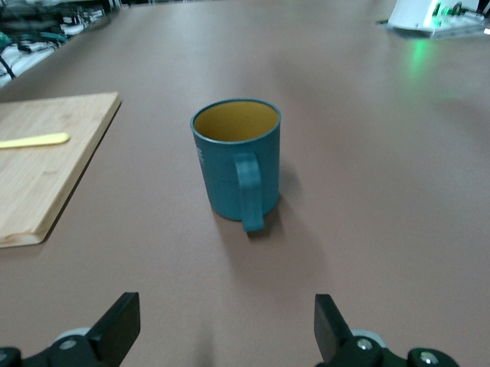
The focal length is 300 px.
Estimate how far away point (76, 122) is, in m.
0.449
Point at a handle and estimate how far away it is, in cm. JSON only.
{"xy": [246, 160], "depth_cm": 23.7}
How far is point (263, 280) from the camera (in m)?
0.247
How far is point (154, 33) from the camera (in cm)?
93.2
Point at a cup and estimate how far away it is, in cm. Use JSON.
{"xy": [235, 131], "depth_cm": 31.0}
